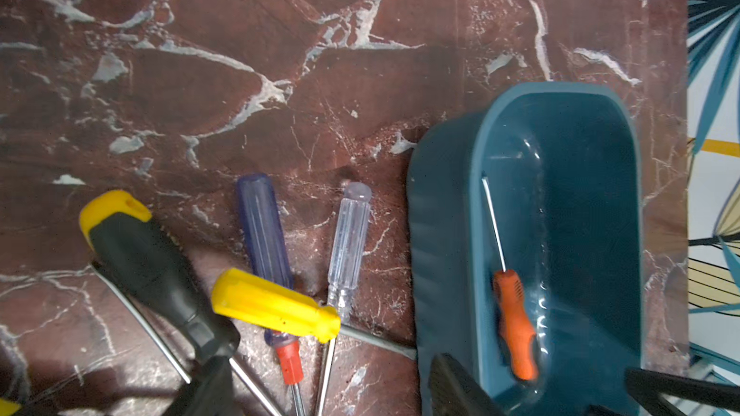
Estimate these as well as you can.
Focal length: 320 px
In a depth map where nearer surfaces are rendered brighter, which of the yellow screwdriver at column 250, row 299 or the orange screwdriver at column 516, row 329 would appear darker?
the orange screwdriver
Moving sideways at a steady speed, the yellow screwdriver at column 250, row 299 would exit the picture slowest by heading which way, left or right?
right
